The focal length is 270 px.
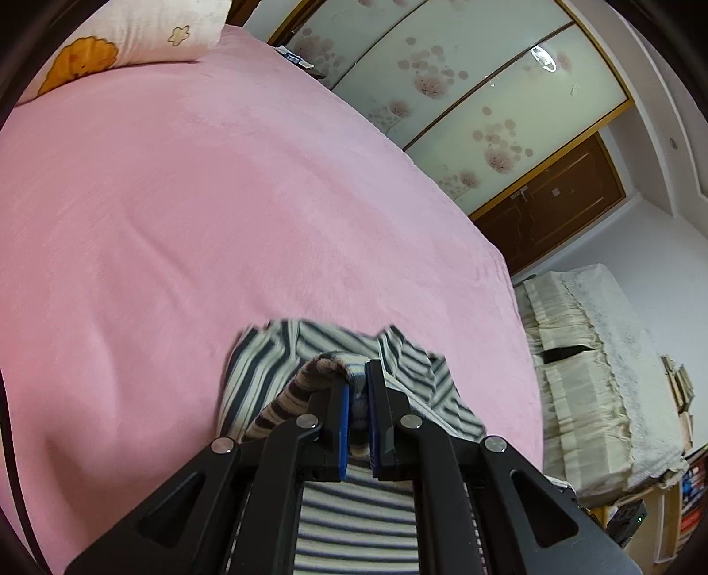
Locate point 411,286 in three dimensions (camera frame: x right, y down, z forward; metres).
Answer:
(0.109, -0.026, 0.503)

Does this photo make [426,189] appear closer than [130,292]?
No

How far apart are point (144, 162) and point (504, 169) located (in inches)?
80.11

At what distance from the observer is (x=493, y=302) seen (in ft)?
2.698

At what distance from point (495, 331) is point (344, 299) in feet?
1.810

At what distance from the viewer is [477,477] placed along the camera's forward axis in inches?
2.37

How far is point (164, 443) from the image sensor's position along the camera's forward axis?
0.150 metres

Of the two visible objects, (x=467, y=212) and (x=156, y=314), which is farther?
(x=467, y=212)

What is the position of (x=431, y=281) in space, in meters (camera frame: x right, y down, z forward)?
(0.171, -0.042, 0.575)

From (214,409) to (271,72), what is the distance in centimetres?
108.4

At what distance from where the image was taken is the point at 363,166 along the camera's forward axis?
691 millimetres

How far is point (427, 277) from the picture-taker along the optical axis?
570 mm

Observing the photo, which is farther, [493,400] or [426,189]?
[426,189]

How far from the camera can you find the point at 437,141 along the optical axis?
1.595 metres

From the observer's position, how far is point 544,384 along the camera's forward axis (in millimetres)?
1108

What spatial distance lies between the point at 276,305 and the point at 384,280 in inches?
8.49

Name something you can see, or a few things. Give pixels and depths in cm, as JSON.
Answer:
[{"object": "small striped garment", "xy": [283, 354], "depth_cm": 24.8}, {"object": "pink bed", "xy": [221, 199], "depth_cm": 30.6}]

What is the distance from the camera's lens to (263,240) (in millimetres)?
321
